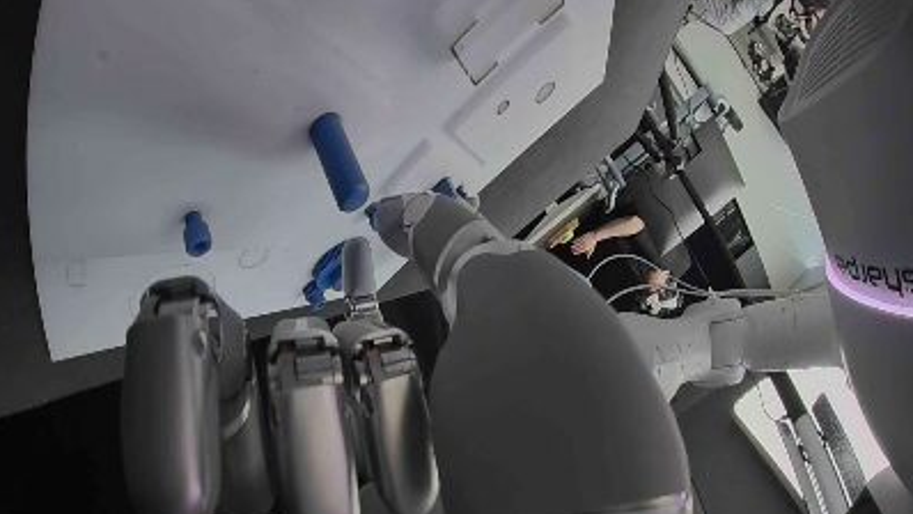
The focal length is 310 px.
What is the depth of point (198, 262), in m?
0.160
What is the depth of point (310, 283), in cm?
29.2
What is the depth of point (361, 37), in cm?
12.1
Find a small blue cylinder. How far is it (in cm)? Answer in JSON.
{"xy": [345, 175], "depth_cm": 12.8}
